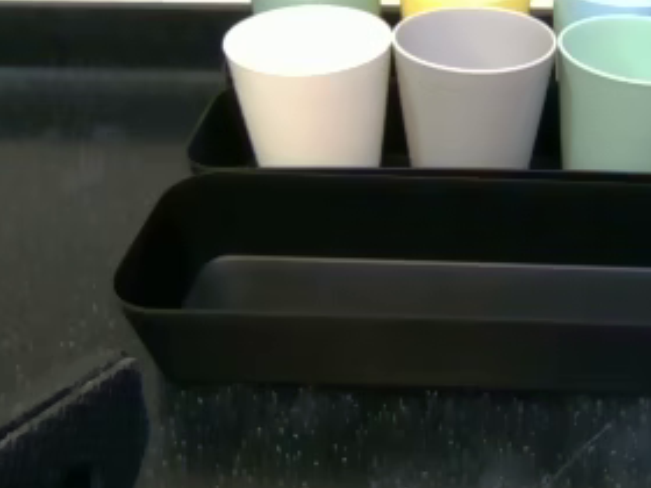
1. I need to know: is the spot at pixel (175,438) nearer the camera than the spot at pixel (70,463) is?
A. Yes
B. No
B
2. Please determine whether the spot at pixel (208,284) is closer to the camera than the spot at pixel (382,338).
A. No
B. Yes
A
3. Taking the spot at pixel (70,410) as the closer one, how much farther is the spot at pixel (273,3)?
A. 20.4 centimeters
B. 46.0 centimeters
C. 30.6 centimeters
D. 69.1 centimeters
C
4. How far is the spot at pixel (277,277) from where the picture was taken?
A. 34.7 centimeters
B. 94.4 centimeters
C. 155.7 centimeters
D. 57.3 centimeters
A
5. Please give distance of the spot at pixel (277,277) from the spot at pixel (175,438).
A. 8.9 centimeters
B. 23.6 centimeters
C. 14.5 centimeters
D. 38.4 centimeters
A
6. Estimate the distance that separates the spot at pixel (70,410) and the spot at pixel (208,284).
A. 25.9 centimeters
B. 41.9 centimeters
A
